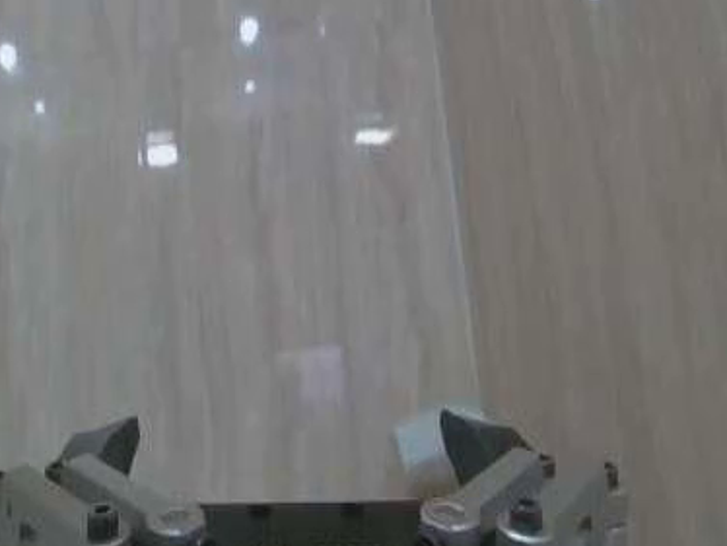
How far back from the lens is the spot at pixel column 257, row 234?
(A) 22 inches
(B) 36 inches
B
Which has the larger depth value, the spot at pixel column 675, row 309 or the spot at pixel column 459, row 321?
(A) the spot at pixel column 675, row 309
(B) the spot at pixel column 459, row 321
B
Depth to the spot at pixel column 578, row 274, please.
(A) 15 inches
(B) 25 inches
B
